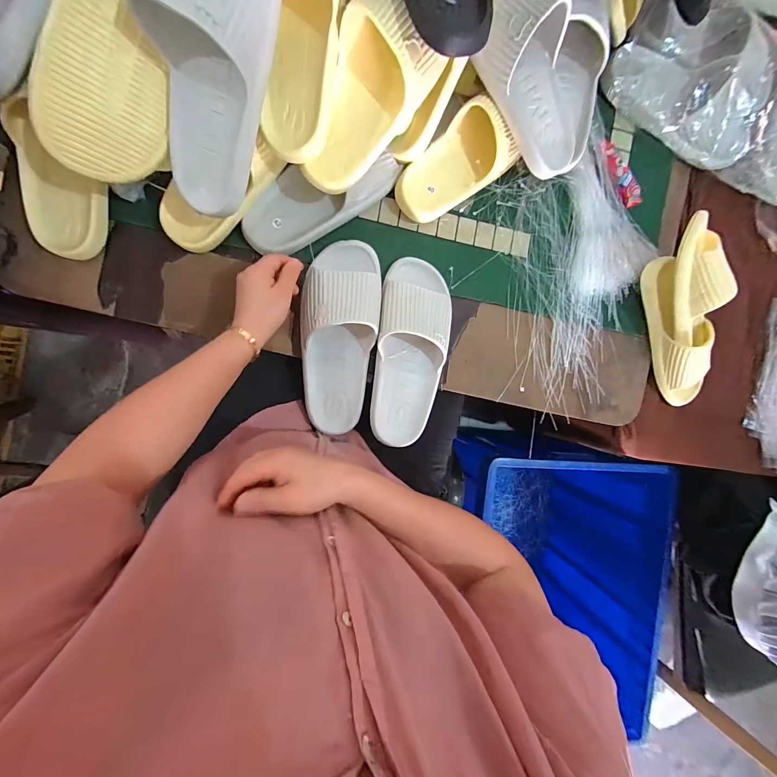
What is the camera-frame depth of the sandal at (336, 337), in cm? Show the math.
Edge pixels: (340, 241), (340, 435)
Real span across the view ≈ 27.1 cm
Span in the image = 435 − 241 = 194 px
Focal length ≈ 340 px
Depth = focal length × real span / span in the image = 340 × 27.1 / 194 = 47.5 cm
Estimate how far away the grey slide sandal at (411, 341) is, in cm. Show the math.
Edge pixels: (419, 258), (400, 448)
Real span across the view ≈ 27.3 cm
Span in the image = √((419 − 400)² + (448 − 258)²) = 191 px
Depth = focal length × real span / span in the image = 340 × 27.3 / 191 = 48.6 cm
